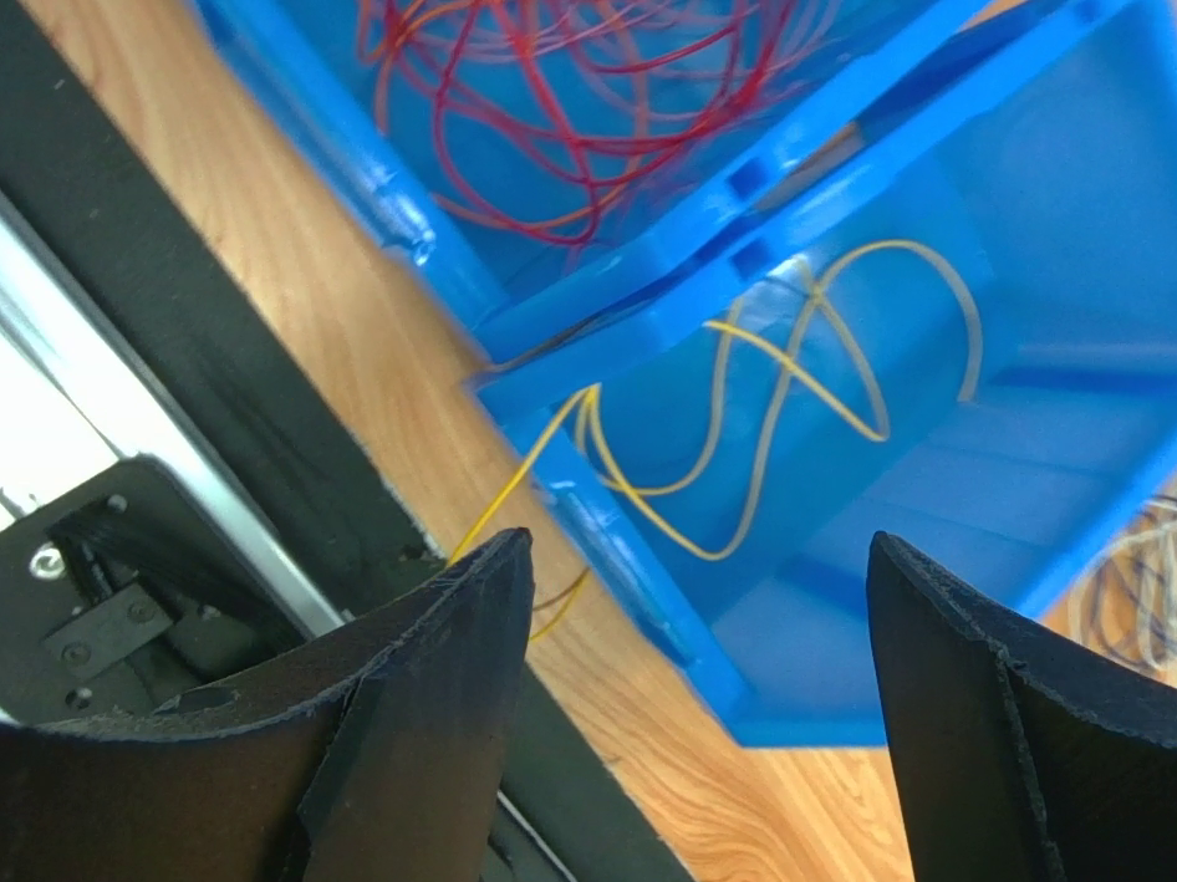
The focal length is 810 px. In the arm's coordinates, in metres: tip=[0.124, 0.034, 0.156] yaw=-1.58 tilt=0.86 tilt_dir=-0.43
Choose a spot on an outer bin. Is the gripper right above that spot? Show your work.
Outer bin: pixel (1043, 166)
Where the gripper would land: (557, 486)
Offset right in the image ≈ 0.192 m
Offset up in the image ≈ 0.114 m
Image right, in the arm's axes = (cos(yaw), sin(yaw)) = (cos(-1.58), sin(-1.58)) = (-0.009, -1.000)
Image up, in the arm's axes = (-sin(yaw), cos(yaw)) = (1.000, -0.009)
Move = offset right · image right + offset up · image up = 0.192 · (-0.009, -1.000) + 0.114 · (1.000, -0.009) = (0.112, -0.193) m
Target = tip + move = (0.124, 0.034) + (0.112, -0.193) = (0.236, -0.159) m
Distance to move = √(0.112² + (-0.193)²) = 0.223 m
Lined up (within 0.02 m)? 0.223 ≥ 0.02, so no
